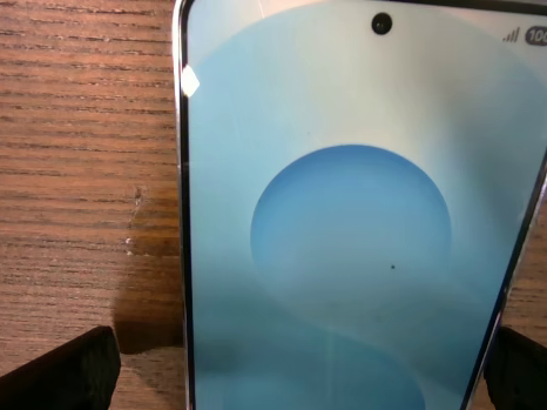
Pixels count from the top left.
Aligning the TCP with the phone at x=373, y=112 requires a shift to the right.
The camera sees the phone at a depth of seven centimetres.
In the camera picture, the jaws need to travel toward the phone by going up.
